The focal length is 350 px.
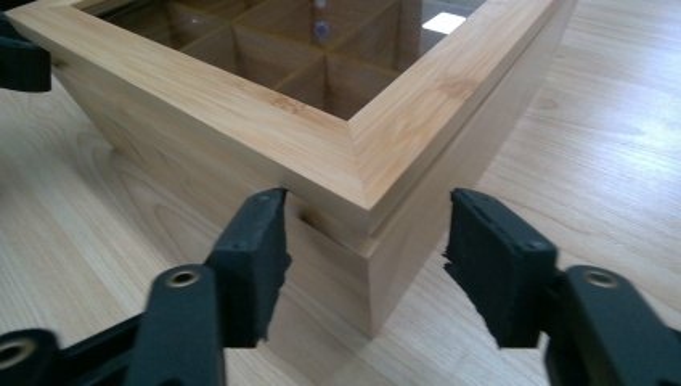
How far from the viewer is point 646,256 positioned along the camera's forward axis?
0.165 metres

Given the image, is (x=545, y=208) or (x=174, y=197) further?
(x=174, y=197)

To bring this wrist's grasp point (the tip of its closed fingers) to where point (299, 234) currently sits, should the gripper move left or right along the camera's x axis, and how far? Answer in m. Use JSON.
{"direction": "left", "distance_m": 0.022}

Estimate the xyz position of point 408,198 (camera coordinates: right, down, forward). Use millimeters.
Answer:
(19, 2, 96)

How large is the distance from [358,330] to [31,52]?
0.210 m

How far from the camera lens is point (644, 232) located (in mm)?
173

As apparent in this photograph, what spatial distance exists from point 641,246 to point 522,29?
0.122 meters

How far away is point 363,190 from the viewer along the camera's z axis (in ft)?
0.268

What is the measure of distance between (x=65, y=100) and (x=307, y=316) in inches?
11.78

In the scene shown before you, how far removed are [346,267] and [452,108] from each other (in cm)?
5.5

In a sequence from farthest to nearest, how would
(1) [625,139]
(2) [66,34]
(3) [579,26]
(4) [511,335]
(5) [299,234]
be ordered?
(3) [579,26] > (1) [625,139] > (2) [66,34] > (5) [299,234] > (4) [511,335]

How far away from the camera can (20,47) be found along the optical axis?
0.171 m

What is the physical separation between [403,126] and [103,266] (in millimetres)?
187

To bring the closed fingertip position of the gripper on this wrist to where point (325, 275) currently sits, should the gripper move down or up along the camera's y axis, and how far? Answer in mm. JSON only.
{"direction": "down", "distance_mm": 23}

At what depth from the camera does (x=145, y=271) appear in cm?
18.7

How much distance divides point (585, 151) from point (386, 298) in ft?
0.548

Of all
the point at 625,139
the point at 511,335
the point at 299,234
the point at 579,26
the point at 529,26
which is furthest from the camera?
the point at 579,26

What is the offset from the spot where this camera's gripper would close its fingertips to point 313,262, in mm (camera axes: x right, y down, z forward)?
(-18, 18, 12)

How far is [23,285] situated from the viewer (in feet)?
0.623

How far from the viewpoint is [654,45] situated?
272mm

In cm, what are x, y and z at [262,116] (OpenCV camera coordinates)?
(-2.2, -2.2, 10.1)

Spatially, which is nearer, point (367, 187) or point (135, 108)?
point (367, 187)

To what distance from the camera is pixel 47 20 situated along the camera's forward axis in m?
0.176

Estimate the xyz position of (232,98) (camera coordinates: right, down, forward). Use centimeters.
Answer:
(-3.4, -2.9, 10.8)

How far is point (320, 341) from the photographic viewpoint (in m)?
0.154

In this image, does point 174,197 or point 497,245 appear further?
point 174,197

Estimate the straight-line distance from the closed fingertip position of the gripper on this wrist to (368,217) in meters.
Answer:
0.033
